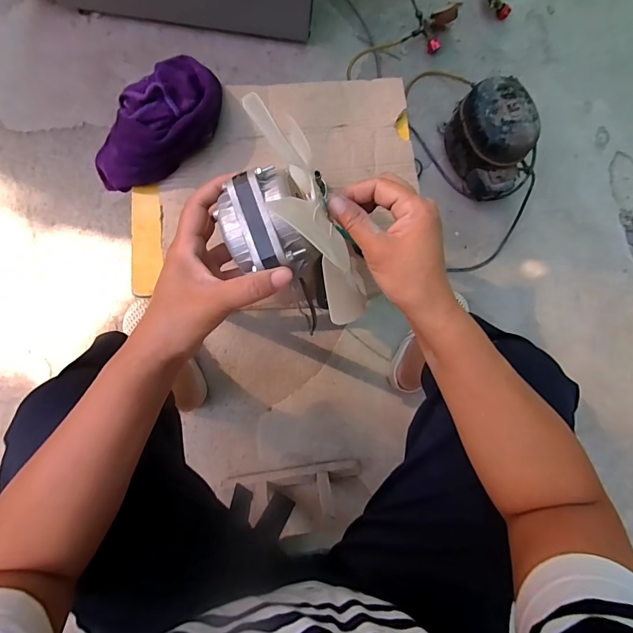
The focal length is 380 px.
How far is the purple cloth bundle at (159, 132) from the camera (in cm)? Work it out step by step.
Opposite edges: (97, 173), (216, 76)
Actual size ~ 17.0 cm
Apparent size = sqrt((216 - 97)**2 + (173 - 76)**2) = 154 px
Depth = focal length * actual size / apparent size = 380 * 17.0 / 154 = 41.9 cm
